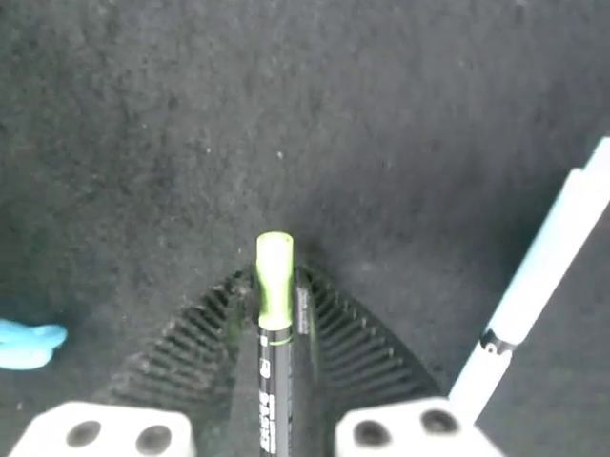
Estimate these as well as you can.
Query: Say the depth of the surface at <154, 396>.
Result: 0.084 metres.
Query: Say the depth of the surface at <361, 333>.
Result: 0.101 metres.
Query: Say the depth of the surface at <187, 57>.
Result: 0.111 metres.
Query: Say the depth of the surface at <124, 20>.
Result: 0.108 metres.
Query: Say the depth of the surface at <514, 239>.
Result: 0.129 metres.
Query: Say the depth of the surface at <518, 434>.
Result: 0.168 metres.
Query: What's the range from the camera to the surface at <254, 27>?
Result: 0.107 metres.
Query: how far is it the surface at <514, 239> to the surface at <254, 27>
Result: 0.094 metres.
